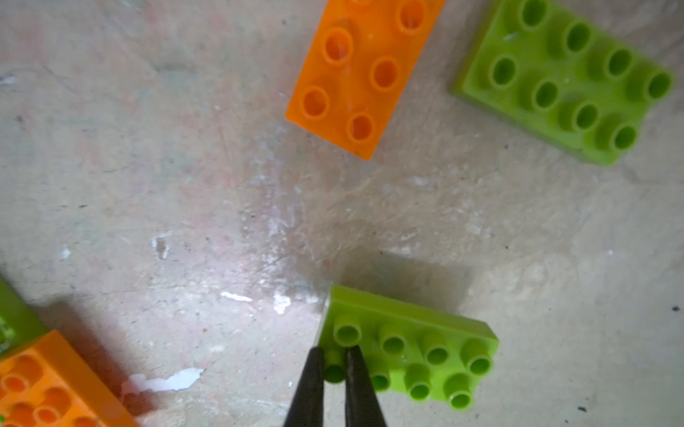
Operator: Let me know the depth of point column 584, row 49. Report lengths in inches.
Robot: The camera is 3.3in from point column 584, row 49.
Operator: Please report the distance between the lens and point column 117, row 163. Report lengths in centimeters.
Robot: It's 9.4cm away.
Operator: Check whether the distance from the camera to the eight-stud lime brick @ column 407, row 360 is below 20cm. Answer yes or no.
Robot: yes
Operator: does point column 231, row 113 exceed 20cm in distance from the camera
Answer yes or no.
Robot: no
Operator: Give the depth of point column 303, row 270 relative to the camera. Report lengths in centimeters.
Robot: The camera is 11.3cm from point column 303, row 270.
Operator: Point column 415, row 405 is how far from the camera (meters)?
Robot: I'd estimate 0.140m.
